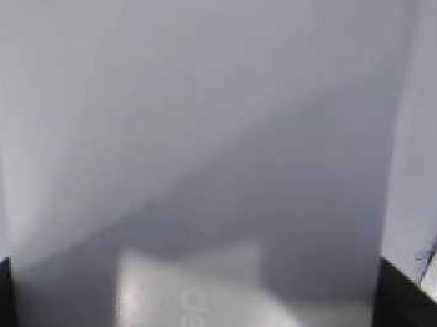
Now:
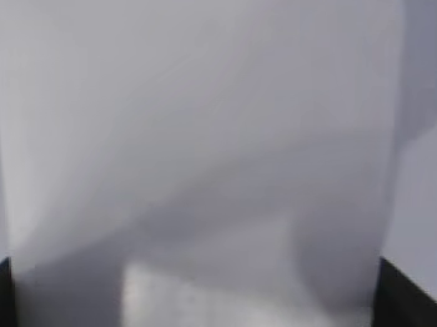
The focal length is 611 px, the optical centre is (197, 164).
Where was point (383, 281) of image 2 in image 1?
on the gripper
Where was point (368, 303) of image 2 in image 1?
on the gripper
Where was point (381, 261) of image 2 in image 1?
on the gripper
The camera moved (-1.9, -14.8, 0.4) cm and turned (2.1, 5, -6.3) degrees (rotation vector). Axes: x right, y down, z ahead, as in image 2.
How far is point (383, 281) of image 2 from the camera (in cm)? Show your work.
Match in image 1: it moves with the camera, so can't triangulate
Depth ≈ 10.3 cm
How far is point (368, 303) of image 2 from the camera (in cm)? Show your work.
Match in image 1: it moves with the camera, so can't triangulate
Depth ≈ 10.2 cm
